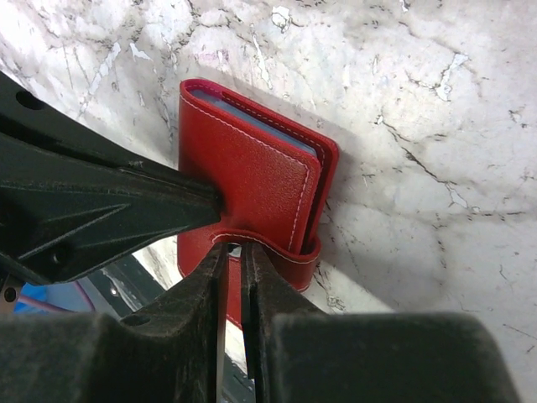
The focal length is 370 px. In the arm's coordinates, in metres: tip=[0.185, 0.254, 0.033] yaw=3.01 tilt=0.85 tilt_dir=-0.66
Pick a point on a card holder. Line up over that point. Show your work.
Card holder: at (249, 151)
Where the gripper would land: (275, 226)
Error right in the picture: about 0.001 m
Error up in the picture: about 0.040 m
Picture right, in the arm's axes = (cos(yaw), sin(yaw)) = (cos(3.01), sin(3.01)) = (-0.991, 0.131)
Picture up, in the arm's axes = (-sin(yaw), cos(yaw)) = (-0.131, -0.991)
Move = error right * picture right + error up * picture up = 0.001 * (-0.991, 0.131) + 0.040 * (-0.131, -0.991) = (-0.006, -0.040) m
Goal = tip + move = (0.185, 0.254) + (-0.006, -0.040) = (0.179, 0.214) m
Distance to move = sqrt((-0.006)^2 + (-0.040)^2) = 0.040 m
Lined up before moving (within 0.02 m)? 0.040 >= 0.02, so no
